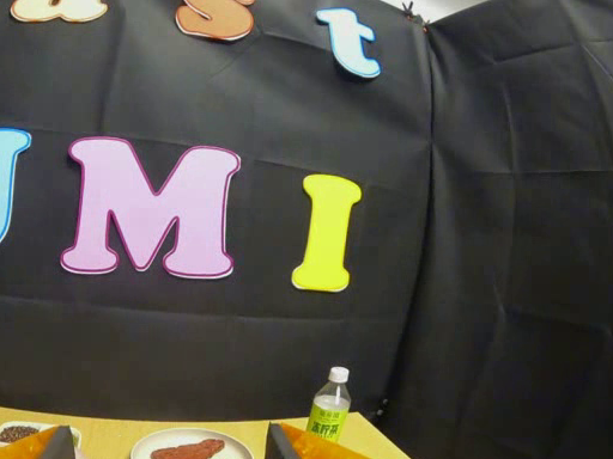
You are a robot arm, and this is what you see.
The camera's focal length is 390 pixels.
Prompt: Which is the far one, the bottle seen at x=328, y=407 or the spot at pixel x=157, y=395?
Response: the spot at pixel x=157, y=395

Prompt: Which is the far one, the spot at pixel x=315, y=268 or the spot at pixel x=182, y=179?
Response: the spot at pixel x=315, y=268

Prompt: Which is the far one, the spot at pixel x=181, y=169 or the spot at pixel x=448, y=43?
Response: the spot at pixel x=448, y=43

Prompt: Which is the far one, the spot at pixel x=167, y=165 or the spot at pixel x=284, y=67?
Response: the spot at pixel x=284, y=67

